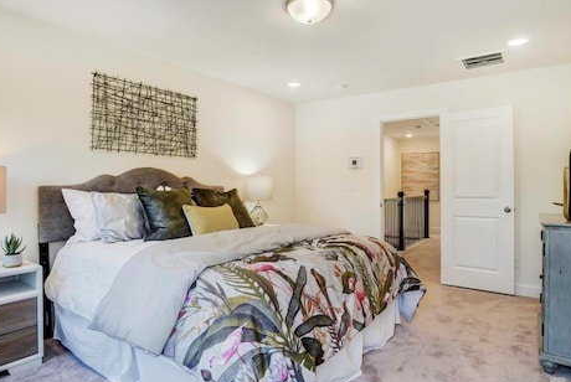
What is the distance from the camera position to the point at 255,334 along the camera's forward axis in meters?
1.51

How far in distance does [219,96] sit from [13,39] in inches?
78.0

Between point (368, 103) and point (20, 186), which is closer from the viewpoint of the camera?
point (20, 186)

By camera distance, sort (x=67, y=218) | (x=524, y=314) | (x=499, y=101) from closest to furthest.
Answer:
(x=67, y=218), (x=524, y=314), (x=499, y=101)

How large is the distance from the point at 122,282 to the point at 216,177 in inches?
89.9

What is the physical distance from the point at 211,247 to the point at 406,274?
164 cm

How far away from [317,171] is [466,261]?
219 cm

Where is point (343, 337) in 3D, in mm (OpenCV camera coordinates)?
(304, 774, 1953)

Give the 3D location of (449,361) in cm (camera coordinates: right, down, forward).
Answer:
(105, 109, 238)

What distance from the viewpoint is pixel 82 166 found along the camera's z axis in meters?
2.94

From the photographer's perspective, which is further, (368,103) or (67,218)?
(368,103)

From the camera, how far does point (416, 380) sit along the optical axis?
2.15 meters

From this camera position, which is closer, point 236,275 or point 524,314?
point 236,275

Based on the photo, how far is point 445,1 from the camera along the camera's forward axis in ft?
7.88

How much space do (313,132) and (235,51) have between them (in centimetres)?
221

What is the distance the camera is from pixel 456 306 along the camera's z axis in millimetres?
3457

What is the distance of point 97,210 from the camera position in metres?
2.67

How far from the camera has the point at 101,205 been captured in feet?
8.82

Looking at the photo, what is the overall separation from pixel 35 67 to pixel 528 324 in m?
4.31

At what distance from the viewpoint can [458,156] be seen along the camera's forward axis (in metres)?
4.11

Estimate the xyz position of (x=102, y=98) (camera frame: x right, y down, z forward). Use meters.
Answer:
(-1.54, -0.78, 3.05)

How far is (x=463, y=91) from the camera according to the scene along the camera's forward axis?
4149 mm

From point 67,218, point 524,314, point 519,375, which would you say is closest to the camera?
point 519,375
